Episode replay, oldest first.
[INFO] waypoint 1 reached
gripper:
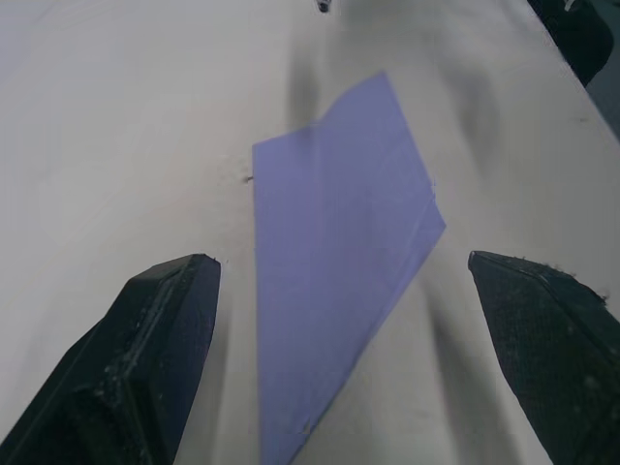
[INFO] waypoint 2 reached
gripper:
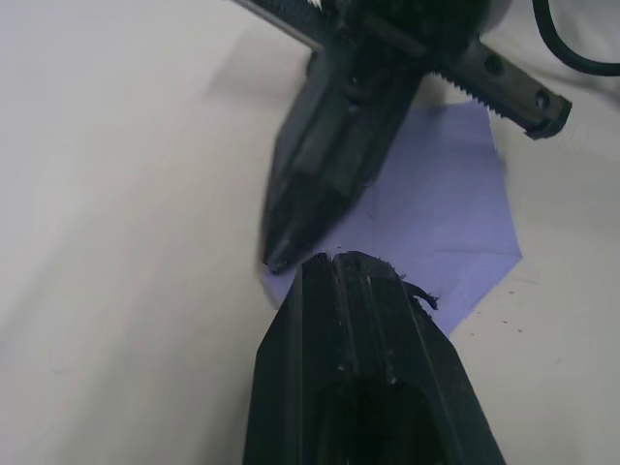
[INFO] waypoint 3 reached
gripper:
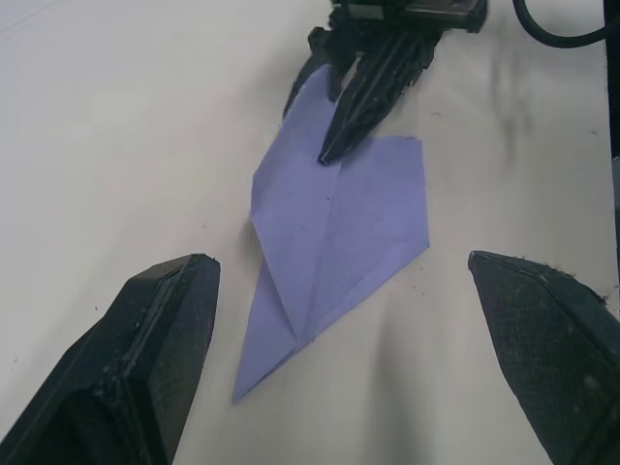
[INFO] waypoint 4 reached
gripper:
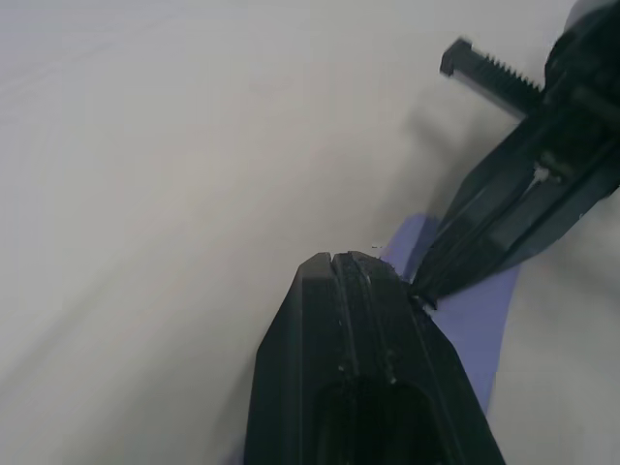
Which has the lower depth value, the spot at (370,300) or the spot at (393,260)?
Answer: spot at (370,300)
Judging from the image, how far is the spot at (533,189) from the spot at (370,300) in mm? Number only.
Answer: 74
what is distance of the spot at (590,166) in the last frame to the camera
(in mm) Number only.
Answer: 109
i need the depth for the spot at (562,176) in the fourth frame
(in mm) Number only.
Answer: 109
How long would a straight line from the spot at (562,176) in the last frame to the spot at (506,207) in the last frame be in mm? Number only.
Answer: 18
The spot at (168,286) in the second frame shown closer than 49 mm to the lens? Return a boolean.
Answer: False
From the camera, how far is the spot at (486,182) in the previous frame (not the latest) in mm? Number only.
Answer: 194
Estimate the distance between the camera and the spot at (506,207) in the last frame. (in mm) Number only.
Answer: 110
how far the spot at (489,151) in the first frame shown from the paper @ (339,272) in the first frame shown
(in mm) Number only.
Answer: 91
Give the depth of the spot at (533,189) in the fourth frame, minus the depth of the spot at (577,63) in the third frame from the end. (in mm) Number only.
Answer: -38
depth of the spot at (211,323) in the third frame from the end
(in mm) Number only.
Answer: 103
